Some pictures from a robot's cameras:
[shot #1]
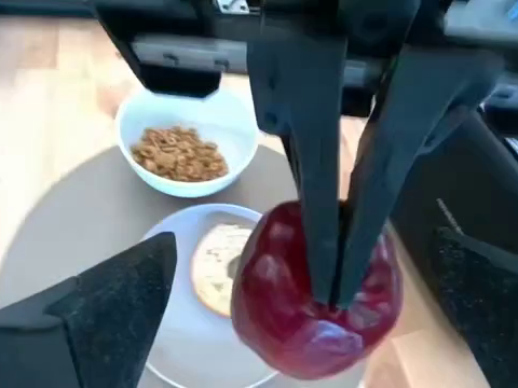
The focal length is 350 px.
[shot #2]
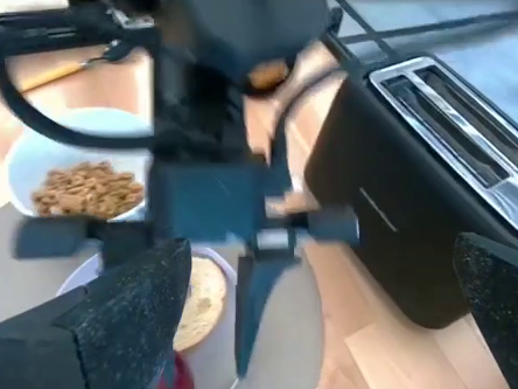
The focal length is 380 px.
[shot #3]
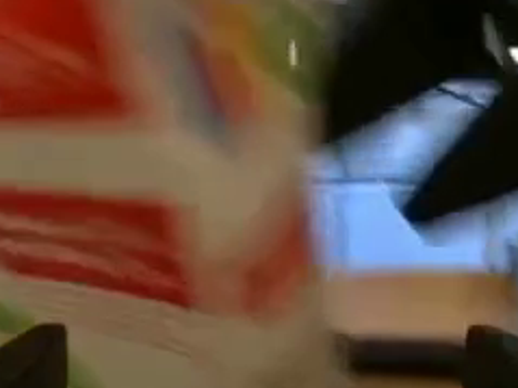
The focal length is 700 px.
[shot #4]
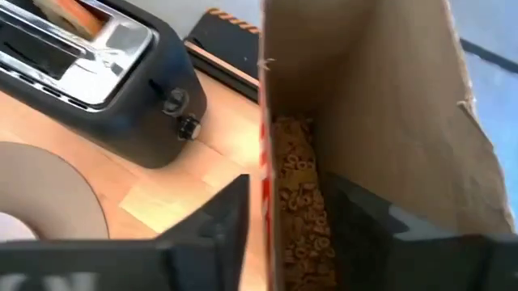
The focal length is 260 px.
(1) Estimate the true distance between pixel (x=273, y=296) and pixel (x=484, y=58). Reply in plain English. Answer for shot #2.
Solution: Straight-line distance, pixel (x=273, y=296) to pixel (x=484, y=58): 259.3 centimeters.
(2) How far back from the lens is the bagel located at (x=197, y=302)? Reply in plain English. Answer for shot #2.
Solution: The image puts the bagel located at (x=197, y=302) at a depth of 37.7 centimeters.
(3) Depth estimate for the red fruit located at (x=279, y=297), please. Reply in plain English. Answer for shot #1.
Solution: The range from the camera to the red fruit located at (x=279, y=297) is 11.8 centimeters.
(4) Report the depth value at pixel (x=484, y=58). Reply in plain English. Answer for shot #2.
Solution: From the lens, pixel (x=484, y=58) is about 233.2 centimeters away.
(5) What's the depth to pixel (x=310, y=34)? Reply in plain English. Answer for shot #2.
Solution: Pixel (x=310, y=34) sits 16.3 centimeters from the camera.
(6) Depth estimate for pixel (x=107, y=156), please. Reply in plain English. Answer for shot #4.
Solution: The depth of pixel (x=107, y=156) is 39.6 centimeters.
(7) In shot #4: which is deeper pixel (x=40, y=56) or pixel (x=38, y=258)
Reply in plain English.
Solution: Given pixel (x=40, y=56) and pixel (x=38, y=258), the farther one from the lens is pixel (x=40, y=56).
